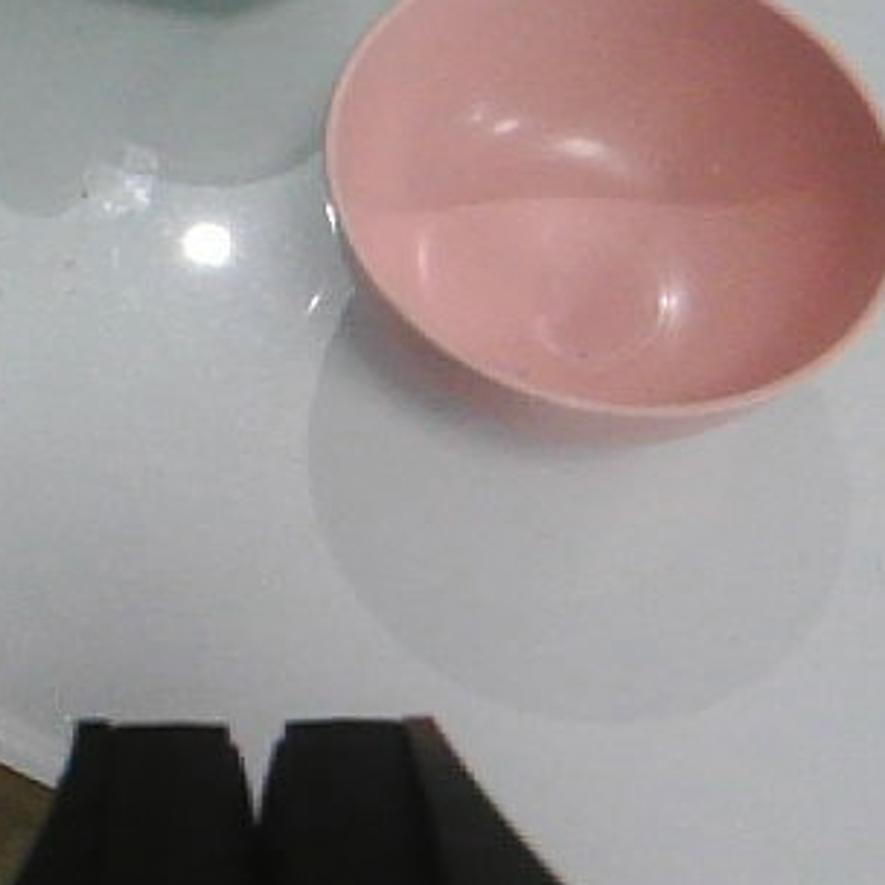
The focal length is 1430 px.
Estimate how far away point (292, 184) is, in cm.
40.2
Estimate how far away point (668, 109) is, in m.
0.37
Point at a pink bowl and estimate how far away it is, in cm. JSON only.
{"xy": [618, 184], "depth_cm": 38.1}
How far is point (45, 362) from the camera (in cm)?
37.4
